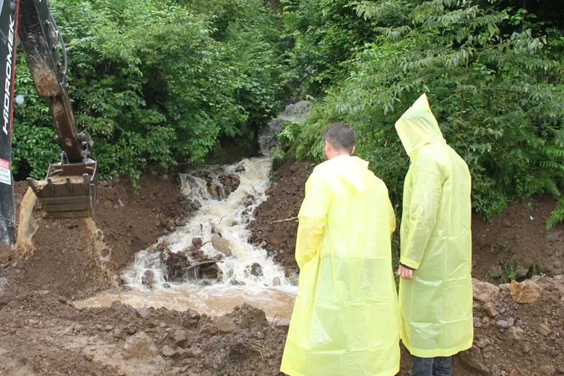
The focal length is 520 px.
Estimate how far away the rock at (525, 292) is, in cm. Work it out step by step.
Edges: (509, 292), (542, 292)
True span ≈ 26.7 cm
Span in pixels = 542 - 509 = 33 px
Distance from the camera = focal length × true span / span in pixels = 520 × 26.7 / 33 = 420.7 cm
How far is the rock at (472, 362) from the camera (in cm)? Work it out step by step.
Edges: (473, 345), (489, 375)
True span ≈ 23.9 cm
Span in pixels = √((489 - 473)² + (375 - 345)²) = 34 px
Distance from the camera = focal length × true span / span in pixels = 520 × 23.9 / 34 = 365.5 cm
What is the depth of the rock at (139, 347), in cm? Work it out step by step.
Edges: (122, 349), (158, 349)
True span ≈ 29.2 cm
Span in pixels = 158 - 122 = 36 px
Distance from the camera = focal length × true span / span in pixels = 520 × 29.2 / 36 = 421.8 cm
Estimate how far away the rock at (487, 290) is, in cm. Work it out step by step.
Edges: (472, 290), (499, 290)
True span ≈ 23.0 cm
Span in pixels = 499 - 472 = 27 px
Distance from the camera = focal length × true span / span in pixels = 520 × 23.0 / 27 = 443.0 cm
